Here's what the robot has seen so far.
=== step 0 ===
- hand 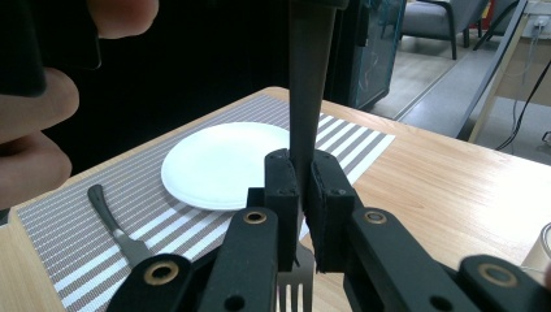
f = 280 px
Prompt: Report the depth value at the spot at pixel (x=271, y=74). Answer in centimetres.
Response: Around 160.4cm

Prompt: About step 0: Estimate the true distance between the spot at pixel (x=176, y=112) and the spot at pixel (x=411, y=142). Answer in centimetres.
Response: Around 106.9cm

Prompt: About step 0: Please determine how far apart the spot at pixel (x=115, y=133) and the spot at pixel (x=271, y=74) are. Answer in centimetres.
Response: Around 87.8cm

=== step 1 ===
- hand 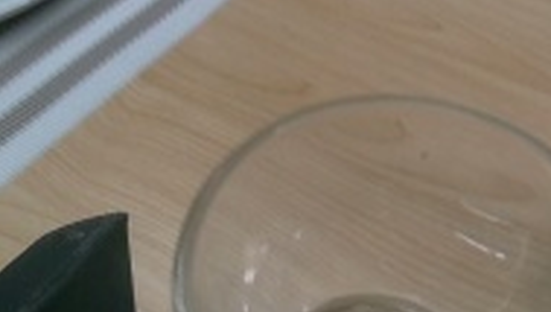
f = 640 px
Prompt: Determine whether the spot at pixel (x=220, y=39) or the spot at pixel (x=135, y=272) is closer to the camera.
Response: The spot at pixel (x=135, y=272)

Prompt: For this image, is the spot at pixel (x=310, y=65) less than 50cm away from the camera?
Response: Yes

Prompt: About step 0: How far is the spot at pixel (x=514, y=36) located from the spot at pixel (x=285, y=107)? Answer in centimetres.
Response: Around 123.6cm

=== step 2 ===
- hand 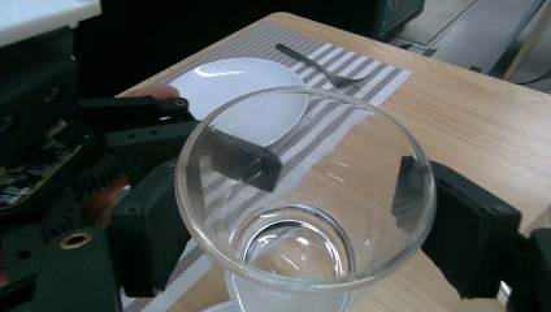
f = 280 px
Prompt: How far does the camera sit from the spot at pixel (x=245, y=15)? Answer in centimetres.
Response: Around 133.3cm

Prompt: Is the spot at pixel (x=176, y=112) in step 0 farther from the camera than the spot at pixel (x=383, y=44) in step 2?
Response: Yes

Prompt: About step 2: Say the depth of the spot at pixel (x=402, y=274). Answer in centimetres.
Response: Around 22.5cm

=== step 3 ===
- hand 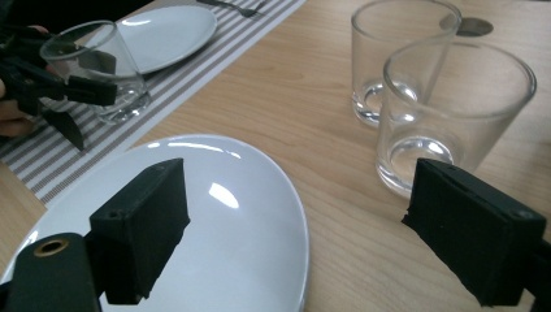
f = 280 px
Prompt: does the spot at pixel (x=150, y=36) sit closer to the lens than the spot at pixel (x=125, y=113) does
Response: No

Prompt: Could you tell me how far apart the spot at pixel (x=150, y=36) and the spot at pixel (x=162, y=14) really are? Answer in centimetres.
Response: Around 5.9cm

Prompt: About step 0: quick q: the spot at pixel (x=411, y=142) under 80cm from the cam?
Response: Yes

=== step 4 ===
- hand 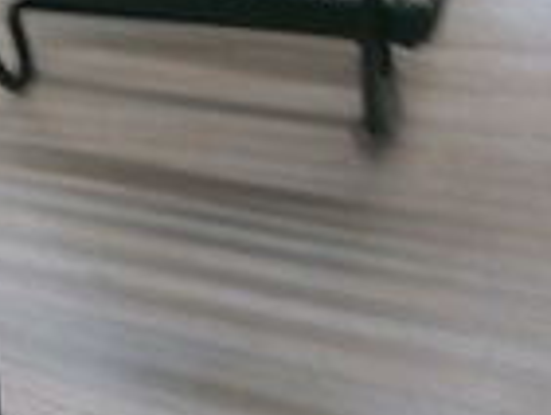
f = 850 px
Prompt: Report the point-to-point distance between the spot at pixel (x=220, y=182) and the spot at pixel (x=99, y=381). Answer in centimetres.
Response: Around 3.7cm

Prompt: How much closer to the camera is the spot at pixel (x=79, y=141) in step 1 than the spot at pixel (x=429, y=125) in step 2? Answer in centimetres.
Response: 9.7cm

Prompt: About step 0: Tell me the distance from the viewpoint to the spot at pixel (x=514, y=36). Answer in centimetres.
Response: Around 118.3cm

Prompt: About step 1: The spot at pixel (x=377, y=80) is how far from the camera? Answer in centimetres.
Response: Around 24.5cm

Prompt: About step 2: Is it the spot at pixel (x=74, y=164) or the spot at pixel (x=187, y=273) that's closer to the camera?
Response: The spot at pixel (x=74, y=164)

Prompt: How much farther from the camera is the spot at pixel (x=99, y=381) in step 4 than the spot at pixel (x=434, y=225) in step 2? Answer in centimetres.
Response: 3.8cm

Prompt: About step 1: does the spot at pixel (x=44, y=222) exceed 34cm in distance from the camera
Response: No

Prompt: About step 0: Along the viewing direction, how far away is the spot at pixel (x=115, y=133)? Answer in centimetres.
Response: Around 109.0cm

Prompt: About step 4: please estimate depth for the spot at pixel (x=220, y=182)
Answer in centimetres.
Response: Around 13.6cm

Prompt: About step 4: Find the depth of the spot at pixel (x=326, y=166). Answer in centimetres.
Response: Around 13.6cm

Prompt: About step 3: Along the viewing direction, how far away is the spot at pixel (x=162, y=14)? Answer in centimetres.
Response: Around 47.0cm

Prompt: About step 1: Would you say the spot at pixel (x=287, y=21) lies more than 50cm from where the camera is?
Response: No

